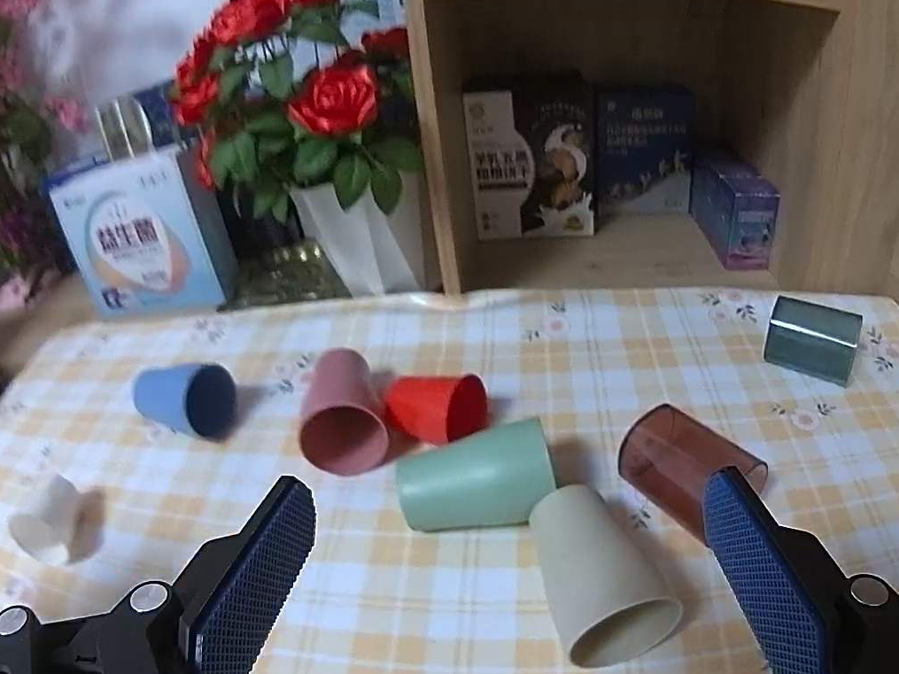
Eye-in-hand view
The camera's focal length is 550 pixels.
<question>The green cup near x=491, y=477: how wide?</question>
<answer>64mm</answer>
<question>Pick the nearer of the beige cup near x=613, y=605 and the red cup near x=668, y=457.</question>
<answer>the beige cup</answer>
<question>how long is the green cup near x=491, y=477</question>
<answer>106mm</answer>
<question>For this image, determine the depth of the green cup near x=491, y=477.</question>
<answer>355mm</answer>
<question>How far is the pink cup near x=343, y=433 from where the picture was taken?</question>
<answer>457mm</answer>
